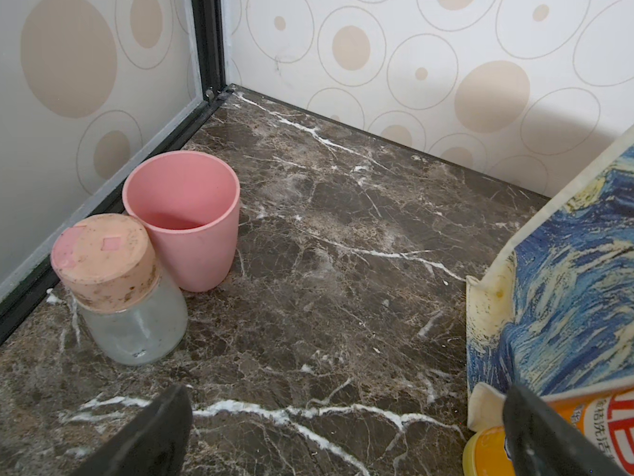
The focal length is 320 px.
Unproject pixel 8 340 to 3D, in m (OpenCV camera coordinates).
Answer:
(-0.235, 0.073, 0.270)

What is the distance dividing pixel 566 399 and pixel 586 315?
2.27 inches

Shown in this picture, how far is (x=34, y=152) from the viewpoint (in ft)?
1.042

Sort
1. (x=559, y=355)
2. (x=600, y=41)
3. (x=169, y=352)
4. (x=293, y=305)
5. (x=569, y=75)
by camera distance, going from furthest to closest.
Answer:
(x=569, y=75)
(x=600, y=41)
(x=293, y=305)
(x=169, y=352)
(x=559, y=355)

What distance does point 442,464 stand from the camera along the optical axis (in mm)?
260

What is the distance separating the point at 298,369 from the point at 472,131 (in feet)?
1.427

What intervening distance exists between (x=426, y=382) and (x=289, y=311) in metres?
0.144

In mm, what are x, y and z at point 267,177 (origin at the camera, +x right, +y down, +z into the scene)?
(-61, -74, 414)

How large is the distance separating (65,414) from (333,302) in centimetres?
21.7

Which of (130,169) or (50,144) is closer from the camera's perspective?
(50,144)

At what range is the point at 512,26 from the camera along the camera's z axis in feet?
1.249

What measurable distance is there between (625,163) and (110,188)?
1.693 ft

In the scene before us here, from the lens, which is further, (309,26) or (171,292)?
(309,26)

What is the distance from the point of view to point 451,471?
0.258 meters

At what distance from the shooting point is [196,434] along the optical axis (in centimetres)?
25.1

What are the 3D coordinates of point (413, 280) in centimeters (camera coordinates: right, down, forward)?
(11.2, 4.5, 35.8)

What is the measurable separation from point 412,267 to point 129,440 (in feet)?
1.083

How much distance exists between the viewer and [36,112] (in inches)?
12.10

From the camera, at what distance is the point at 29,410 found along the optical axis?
247 millimetres

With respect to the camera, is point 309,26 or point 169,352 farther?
point 309,26

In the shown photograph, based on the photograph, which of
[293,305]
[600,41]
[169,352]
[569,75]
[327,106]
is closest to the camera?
[169,352]

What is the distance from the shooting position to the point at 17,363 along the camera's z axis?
0.862ft

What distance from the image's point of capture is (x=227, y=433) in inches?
10.01
